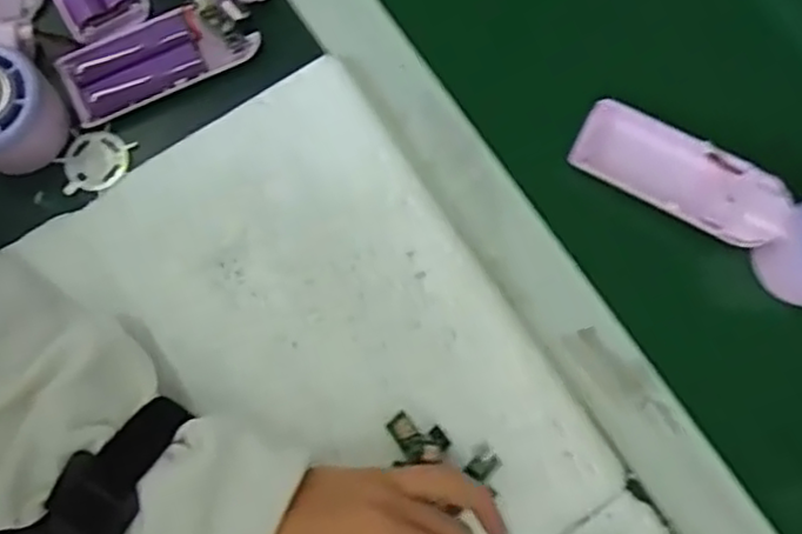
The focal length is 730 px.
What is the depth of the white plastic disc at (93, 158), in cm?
39.8
